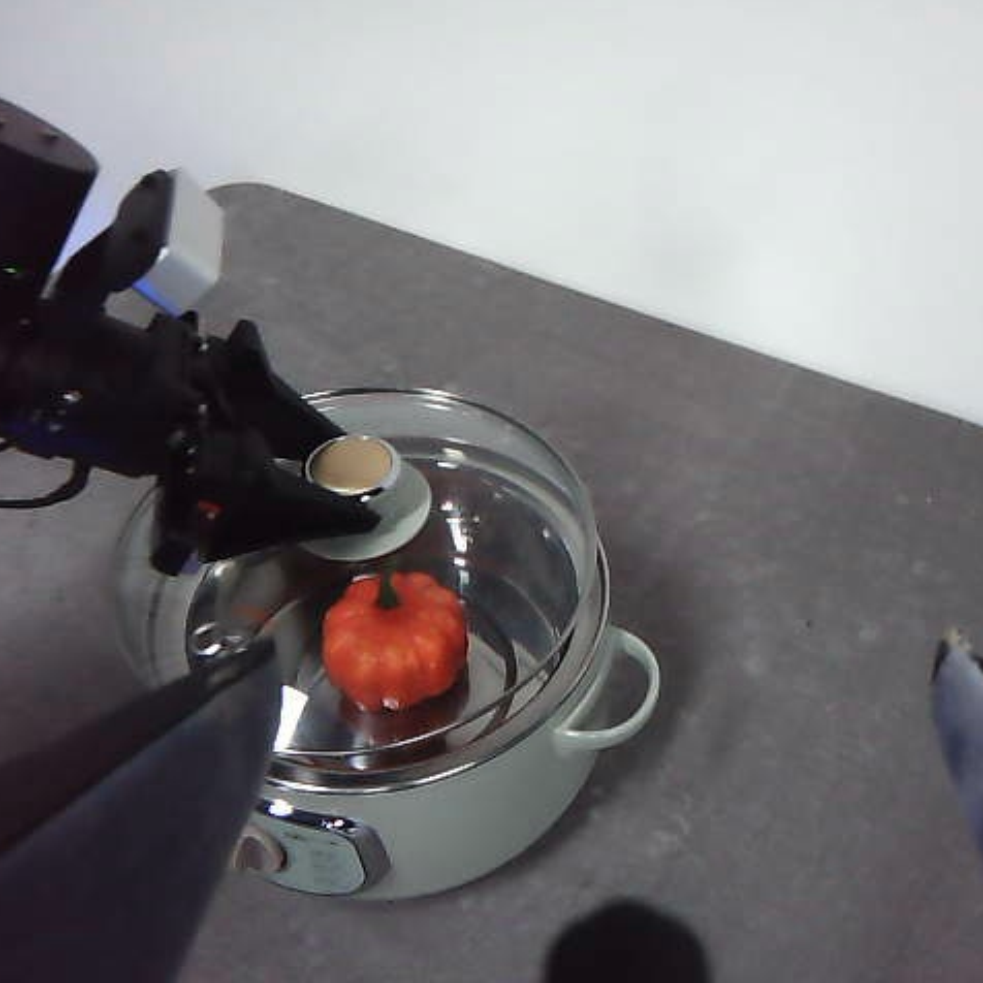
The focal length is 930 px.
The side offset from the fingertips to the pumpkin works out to 116 mm left.
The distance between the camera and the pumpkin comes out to 516 mm.
